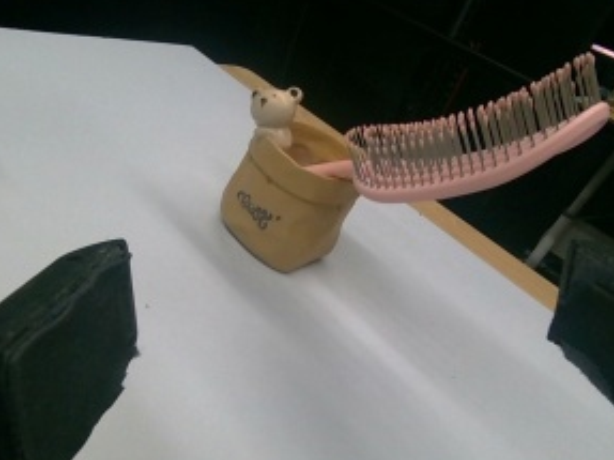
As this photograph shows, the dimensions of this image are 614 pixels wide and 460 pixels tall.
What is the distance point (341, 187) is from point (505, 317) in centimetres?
18.2

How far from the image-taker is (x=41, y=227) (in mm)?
263

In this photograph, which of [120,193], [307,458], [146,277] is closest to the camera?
[307,458]

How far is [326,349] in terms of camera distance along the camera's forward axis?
10.39 inches

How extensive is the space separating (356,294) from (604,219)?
146.4 cm

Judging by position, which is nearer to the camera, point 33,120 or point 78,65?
point 33,120

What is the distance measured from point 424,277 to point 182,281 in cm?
19.1

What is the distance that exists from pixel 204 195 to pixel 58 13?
3.347 feet

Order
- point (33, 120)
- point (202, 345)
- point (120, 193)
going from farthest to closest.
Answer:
1. point (33, 120)
2. point (120, 193)
3. point (202, 345)

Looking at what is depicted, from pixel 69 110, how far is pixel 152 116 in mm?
70

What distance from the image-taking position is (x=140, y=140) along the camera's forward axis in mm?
382

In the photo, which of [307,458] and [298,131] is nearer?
[307,458]

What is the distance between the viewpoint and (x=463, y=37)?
180.3 cm

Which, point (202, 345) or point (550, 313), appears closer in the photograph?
point (202, 345)

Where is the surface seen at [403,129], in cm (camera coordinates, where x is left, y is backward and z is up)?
(-4.8, -23.4, 5.1)

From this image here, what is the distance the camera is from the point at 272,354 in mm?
248

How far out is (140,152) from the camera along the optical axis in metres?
0.366

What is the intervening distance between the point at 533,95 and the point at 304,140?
16.6 centimetres

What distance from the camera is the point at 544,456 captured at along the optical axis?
0.256 metres

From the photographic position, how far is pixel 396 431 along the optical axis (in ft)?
0.773

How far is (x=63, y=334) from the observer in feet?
0.216

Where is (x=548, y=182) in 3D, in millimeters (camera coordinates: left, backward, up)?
(-784, -1504, 153)

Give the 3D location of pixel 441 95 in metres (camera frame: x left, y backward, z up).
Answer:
(-0.556, -1.913, 0.556)
